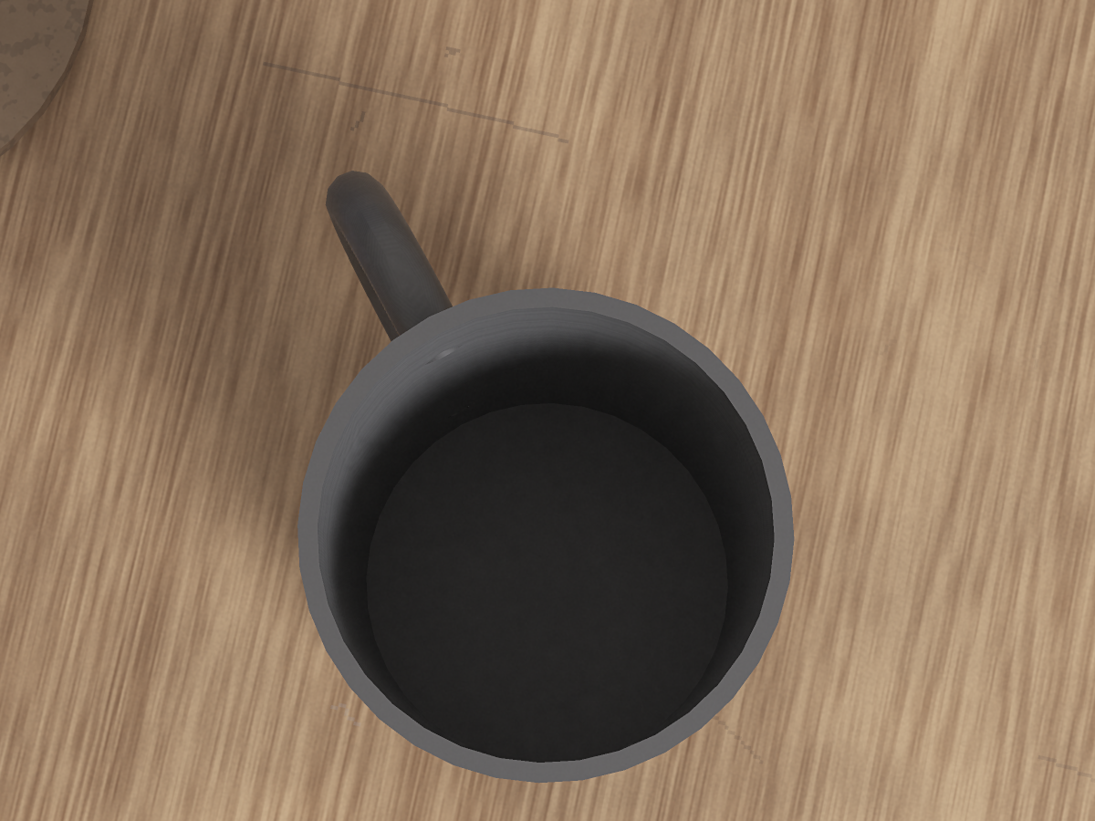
> Figure out whether pixel [571, 339] or the mug at [537, 520] is nearer the camera.
(a) the mug at [537, 520]
(b) pixel [571, 339]
b
> How far does the camera sit from pixel [431, 450]?
(a) 28.8 cm
(b) 51.1 cm
b
> Measure how far pixel [571, 339] and the mug at [537, 520] are from each other.
(a) 8.1 cm
(b) 2.7 cm
(c) 4.7 cm
(d) 1.6 cm
a
> Find the depth of pixel [456, 327].
(a) 153.1 cm
(b) 40.8 cm
(c) 21.0 cm
(d) 79.0 cm
b
> What's the distance between pixel [456, 327] and pixel [891, 545]?
(a) 13.8 cm
(b) 9.1 cm
a
> Find the real distance, not the image one, between pixel [431, 450] and pixel [808, 591].
(a) 11.4 cm
(b) 7.7 cm
b
